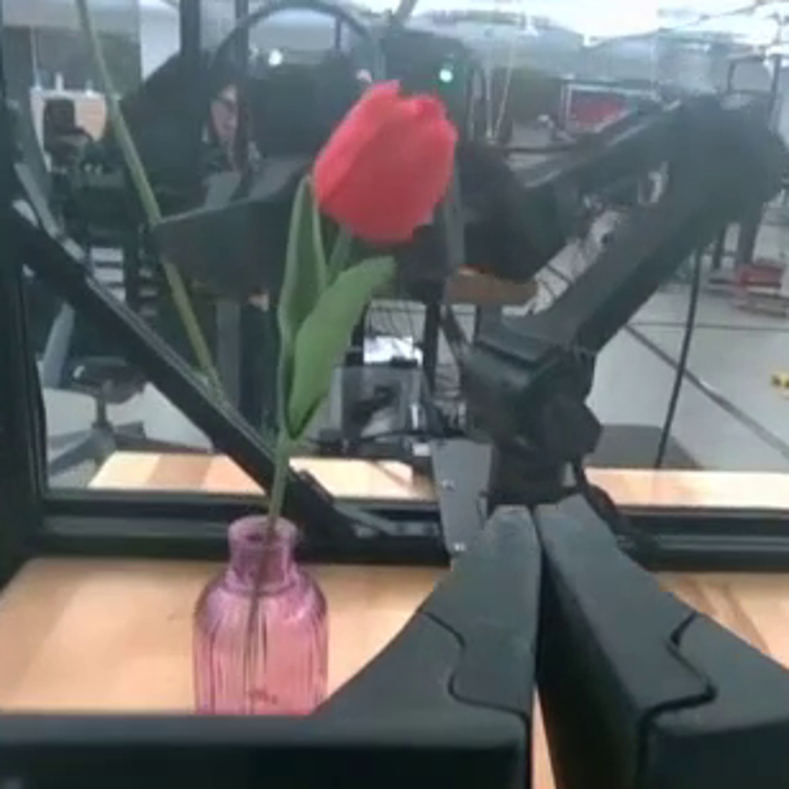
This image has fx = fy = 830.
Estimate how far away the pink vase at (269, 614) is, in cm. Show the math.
Physical span ≈ 5.8 cm
Edge pixels: (195, 614), (326, 614)
Span in pixels = 326 - 195 = 131 px
Distance = focal length × physical span / span in pixels = 830 × 5.8 / 131 = 36.7 cm
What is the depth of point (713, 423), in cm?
331.8
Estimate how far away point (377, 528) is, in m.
0.59
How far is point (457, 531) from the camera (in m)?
0.59
